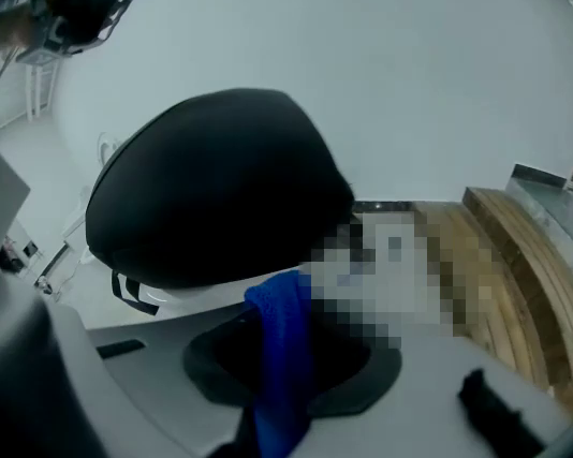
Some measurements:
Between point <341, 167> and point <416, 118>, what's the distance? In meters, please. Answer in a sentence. The Euclidean distance from point <341, 167> to point <416, 118> measures 0.42 metres.
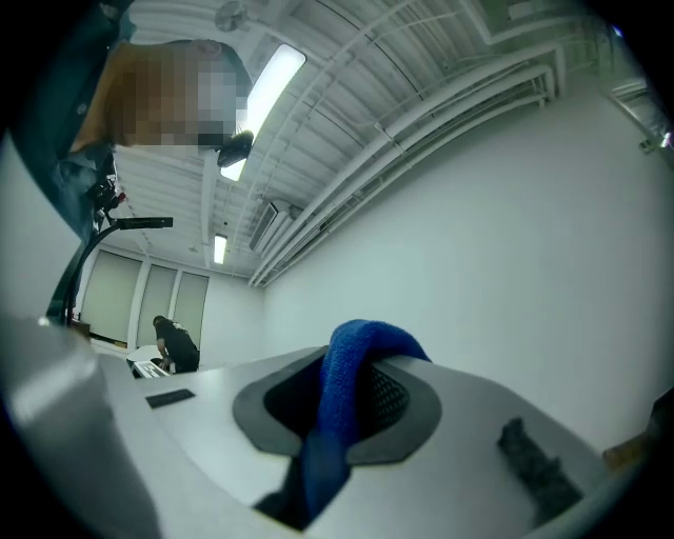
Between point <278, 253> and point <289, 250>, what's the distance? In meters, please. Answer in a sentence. The Euclidean distance from point <278, 253> to point <289, 250> measures 0.36 metres.
